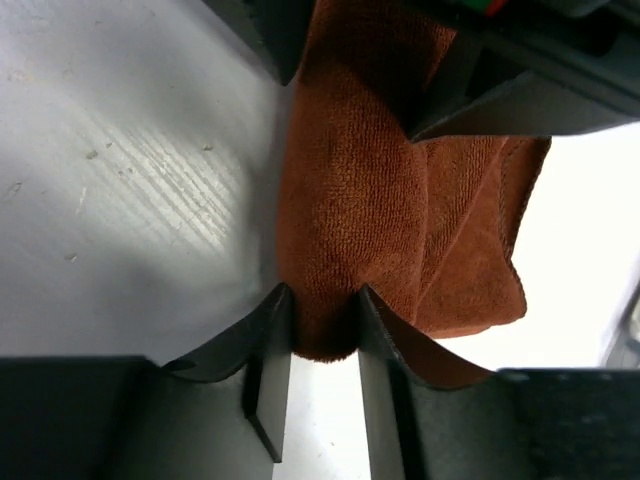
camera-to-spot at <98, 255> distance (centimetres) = 12.4
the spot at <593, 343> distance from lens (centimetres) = 38.1
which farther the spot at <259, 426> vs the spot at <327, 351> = spot at <327, 351>
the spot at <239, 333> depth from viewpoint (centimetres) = 9.5
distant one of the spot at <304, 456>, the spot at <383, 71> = spot at <304, 456>
